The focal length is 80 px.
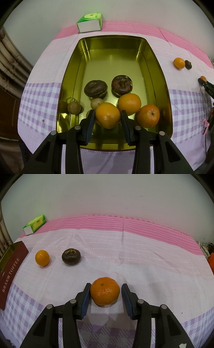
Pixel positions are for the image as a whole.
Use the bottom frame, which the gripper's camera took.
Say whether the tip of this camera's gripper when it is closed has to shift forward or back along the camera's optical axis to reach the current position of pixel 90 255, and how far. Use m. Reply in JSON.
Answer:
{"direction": "forward", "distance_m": 0.038}

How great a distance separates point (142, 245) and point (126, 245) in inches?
1.69

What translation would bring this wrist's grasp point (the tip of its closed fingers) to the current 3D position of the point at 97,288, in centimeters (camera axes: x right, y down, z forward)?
(-1.2, -0.8, -3.3)

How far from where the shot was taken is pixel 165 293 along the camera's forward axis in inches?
4.41

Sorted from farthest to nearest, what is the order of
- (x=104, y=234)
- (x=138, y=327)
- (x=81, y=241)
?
(x=104, y=234), (x=81, y=241), (x=138, y=327)

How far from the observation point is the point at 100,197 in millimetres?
265

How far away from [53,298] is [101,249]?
137 millimetres

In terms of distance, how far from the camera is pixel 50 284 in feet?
0.406

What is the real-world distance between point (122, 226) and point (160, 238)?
13.9cm

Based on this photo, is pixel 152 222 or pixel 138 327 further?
pixel 152 222

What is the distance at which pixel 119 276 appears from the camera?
0.137 metres

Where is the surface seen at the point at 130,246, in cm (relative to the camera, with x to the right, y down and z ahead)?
(5.6, -4.4, 18.7)

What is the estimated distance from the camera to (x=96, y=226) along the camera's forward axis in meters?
0.256

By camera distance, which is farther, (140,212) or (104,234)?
(140,212)

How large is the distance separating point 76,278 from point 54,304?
2.42 inches

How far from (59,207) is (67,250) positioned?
35.5cm

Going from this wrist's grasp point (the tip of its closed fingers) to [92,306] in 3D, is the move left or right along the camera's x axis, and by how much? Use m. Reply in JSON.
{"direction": "left", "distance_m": 0.021}

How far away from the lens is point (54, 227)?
0.278 m

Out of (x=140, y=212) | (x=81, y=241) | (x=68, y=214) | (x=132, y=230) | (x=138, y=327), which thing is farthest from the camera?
(x=68, y=214)

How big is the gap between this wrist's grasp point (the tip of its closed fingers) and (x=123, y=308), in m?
0.042

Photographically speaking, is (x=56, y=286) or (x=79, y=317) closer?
(x=79, y=317)

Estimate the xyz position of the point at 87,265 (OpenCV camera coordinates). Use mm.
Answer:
(-35, 1, 151)

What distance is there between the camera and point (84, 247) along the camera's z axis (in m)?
0.183

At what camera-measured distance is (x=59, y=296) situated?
111 millimetres

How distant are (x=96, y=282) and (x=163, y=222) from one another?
411mm

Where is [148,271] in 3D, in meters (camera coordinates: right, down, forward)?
(0.080, 0.013, 0.142)

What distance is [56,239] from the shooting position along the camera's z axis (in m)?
0.215
